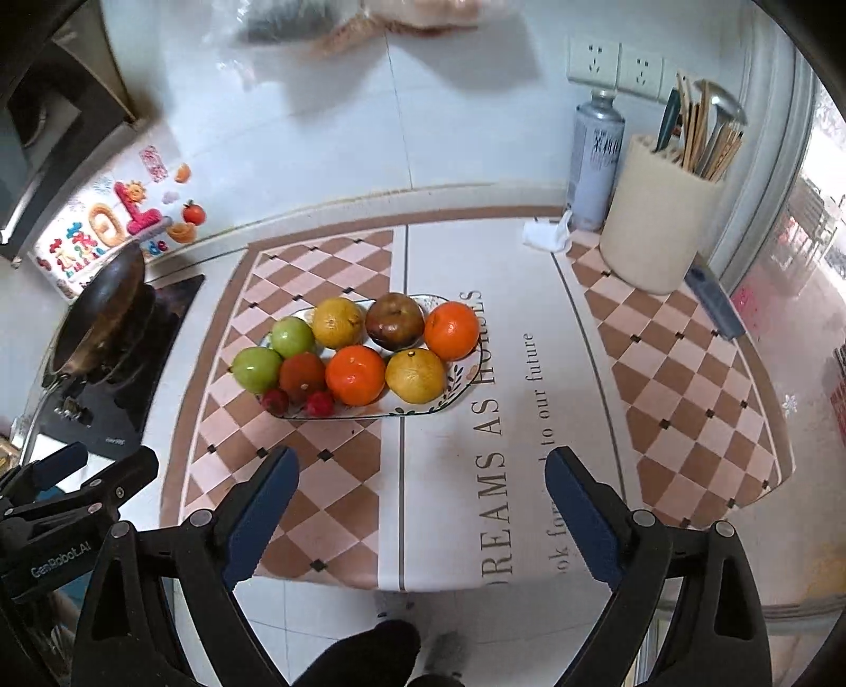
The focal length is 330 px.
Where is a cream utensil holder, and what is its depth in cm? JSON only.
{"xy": [661, 222], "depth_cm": 30.5}
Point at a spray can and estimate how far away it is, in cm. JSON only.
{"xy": [598, 159], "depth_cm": 36.7}
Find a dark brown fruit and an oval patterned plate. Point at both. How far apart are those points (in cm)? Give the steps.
Dark brown fruit: at (395, 321), depth: about 33.9 cm
Oval patterned plate: at (466, 383), depth: about 32.8 cm
Difference across the image: about 9.6 cm
Depth difference = 33.9 - 32.8 = 1.1 cm
Total distance = sqrt(difference across the image^2 + depth difference^2) = sqrt(9.6^2 + 1.1^2) = 9.7 cm
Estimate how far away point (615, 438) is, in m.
0.30
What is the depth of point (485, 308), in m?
0.41
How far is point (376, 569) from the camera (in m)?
0.26
